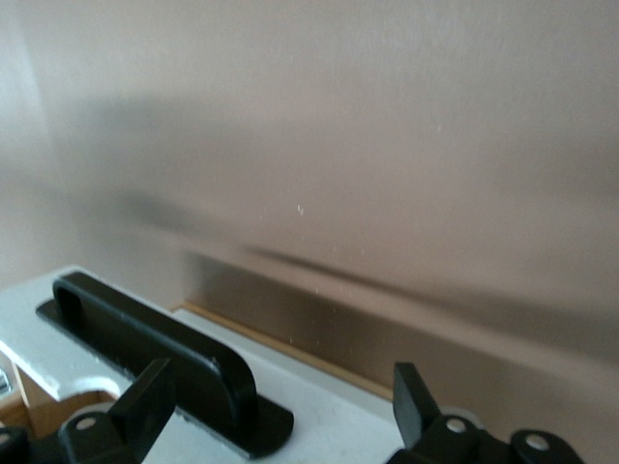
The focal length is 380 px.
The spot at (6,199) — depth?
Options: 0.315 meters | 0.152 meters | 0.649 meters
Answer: 0.649 meters
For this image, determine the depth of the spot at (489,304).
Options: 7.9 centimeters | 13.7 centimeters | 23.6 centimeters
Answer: 23.6 centimeters
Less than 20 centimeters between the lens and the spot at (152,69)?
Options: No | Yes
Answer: No
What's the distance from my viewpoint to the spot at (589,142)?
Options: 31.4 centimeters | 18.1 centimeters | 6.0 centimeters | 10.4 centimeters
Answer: 18.1 centimeters
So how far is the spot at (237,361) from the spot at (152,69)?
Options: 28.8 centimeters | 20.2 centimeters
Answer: 28.8 centimeters
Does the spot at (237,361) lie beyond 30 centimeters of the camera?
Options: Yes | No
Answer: No
